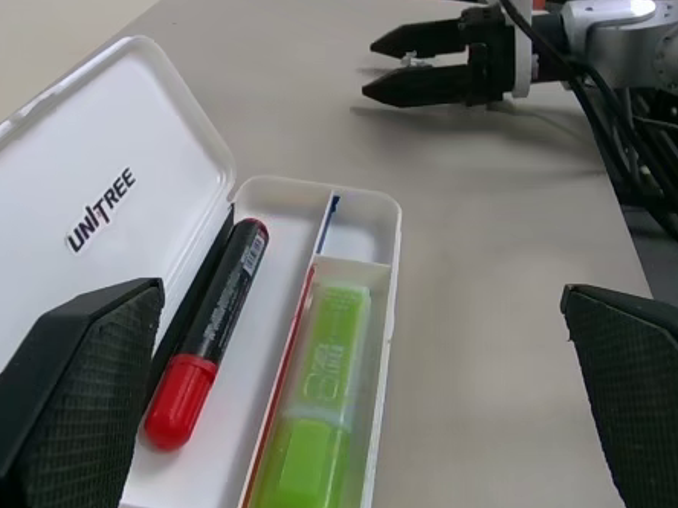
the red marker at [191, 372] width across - 1.6 centimetres
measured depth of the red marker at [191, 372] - 21.3 centimetres
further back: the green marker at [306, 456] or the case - The case
